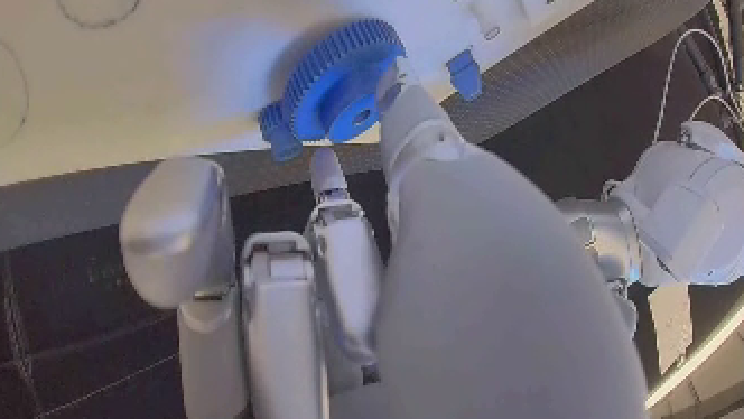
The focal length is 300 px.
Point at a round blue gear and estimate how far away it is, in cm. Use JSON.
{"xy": [332, 90], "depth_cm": 12.2}
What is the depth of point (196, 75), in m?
0.091
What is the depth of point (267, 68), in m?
0.113
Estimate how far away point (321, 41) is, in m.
0.114
